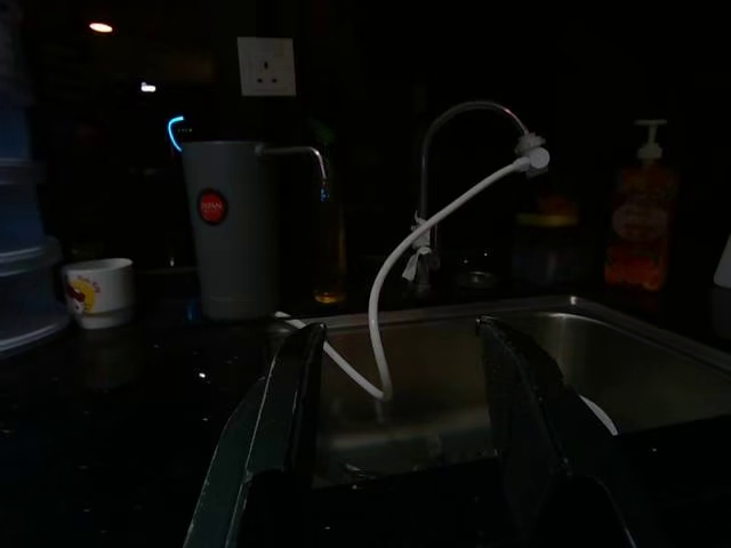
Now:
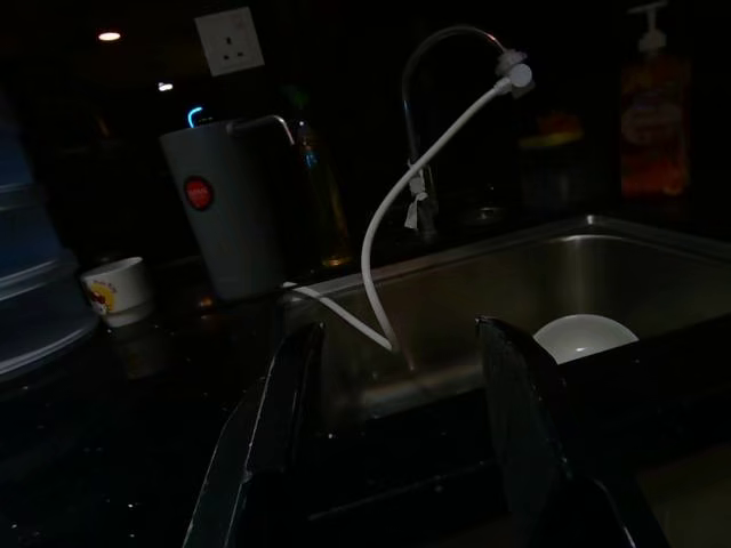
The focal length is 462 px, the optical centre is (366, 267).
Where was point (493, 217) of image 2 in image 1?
[485, 282]
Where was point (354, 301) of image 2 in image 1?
[342, 342]
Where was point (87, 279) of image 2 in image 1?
[70, 273]
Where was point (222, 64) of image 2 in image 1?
[254, 86]
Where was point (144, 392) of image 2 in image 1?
[133, 407]
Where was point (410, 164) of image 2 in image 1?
[419, 218]
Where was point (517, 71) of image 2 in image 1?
[537, 153]
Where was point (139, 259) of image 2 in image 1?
[129, 262]
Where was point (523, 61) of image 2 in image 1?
[542, 145]
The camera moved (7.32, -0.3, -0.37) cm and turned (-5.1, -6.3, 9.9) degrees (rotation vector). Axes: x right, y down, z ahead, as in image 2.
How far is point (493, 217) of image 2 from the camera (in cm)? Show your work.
Same point in image 1: (485, 282)
Lens distortion: small
Without the rotation = (485, 282) rotated by (5.1, 6.3, -9.9) degrees = (538, 215)
Disparity in x = 538 − 493 = 45 px
Pixels from centre = 538 − 366 = 172 px
Depth = (focal length × move right − pixels from centre × move ahead) ÷ disparity = (462 × 7.32 − 172 × (-0.37)) ÷ 45 = (3381.84 − (-63.64)) ÷ 45 = 3445.48 ÷ 45 = 76.6 cm
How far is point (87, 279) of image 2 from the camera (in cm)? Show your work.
Same point in image 1: (70, 273)
Lens distortion: small
Without the rotation = (70, 273) rotated by (5.1, 6.3, -9.9) degrees = (139, 276)
Disparity in x = 139 − 87 = 52 px
Pixels from centre = 139 − 366 = -227 px
Depth = (focal length × move right − pixels from centre × move ahead) ÷ disparity = (462 × 7.32 − (-227) × (-0.37)) ÷ 52 = (3381.84 − 83.99) ÷ 52 = 3297.85 ÷ 52 = 63.4 cm
